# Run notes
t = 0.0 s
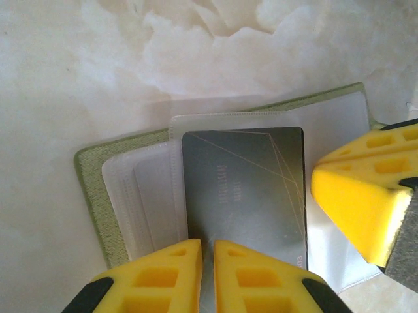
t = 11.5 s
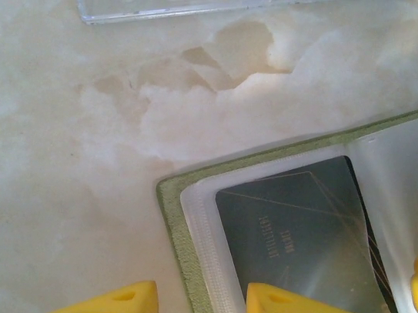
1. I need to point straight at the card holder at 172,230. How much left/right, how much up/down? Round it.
Shift 1 cm left and 1 cm up.
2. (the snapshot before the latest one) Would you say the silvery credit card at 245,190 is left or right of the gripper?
From what I can see, right.
